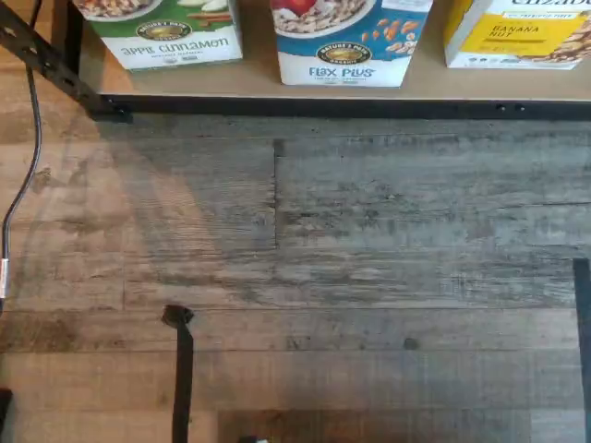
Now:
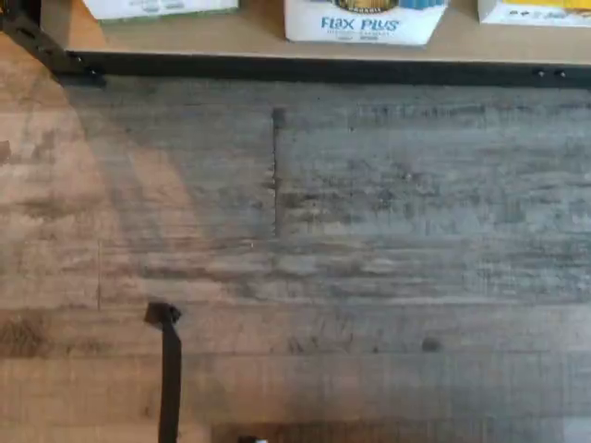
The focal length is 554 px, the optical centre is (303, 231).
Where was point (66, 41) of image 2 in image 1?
[99, 86]
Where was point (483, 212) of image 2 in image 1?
[457, 228]
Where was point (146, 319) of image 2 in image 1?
[163, 320]
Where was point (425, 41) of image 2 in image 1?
[398, 84]
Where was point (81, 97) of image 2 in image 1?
[112, 130]
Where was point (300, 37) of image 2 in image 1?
[293, 82]
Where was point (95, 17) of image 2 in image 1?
[124, 68]
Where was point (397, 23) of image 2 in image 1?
[371, 71]
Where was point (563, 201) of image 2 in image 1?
[529, 218]
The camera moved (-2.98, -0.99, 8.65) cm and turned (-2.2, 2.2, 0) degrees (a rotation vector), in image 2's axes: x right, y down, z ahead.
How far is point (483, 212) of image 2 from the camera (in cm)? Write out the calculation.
Same point in image 1: (457, 228)
Lens distortion: small
Corrected for the turn = (457, 228) rotated by (2.2, -2.2, 0) degrees = (434, 207)
Shift in x = 434 - 483 = -49 px
Pixels from centre = 434 - 303 = 131 px
Depth = (focal length × move right - pixels from centre × move ahead) / shift = (554 × (-2.98) - 131 × 8.65) / (-49) = (-1650.92 - 1133.15) / (-49) = -2784.07 / (-49) = 56.8 cm
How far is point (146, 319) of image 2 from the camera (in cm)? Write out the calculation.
Same point in image 1: (163, 320)
Lens distortion: small
Corrected for the turn = (163, 320) rotated by (2.2, -2.2, 0) degrees = (141, 299)
Shift in y = 299 - 319 = -20 px
Pixels from centre = 299 - 231 = 68 px
Depth = (focal length × move down - pixels from centre × move ahead) / shift = (554 × (-0.99) - 68 × 8.65) / (-20) = (-548.46 - 588.2) / (-20) = -1136.66 / (-20) = 56.8 cm
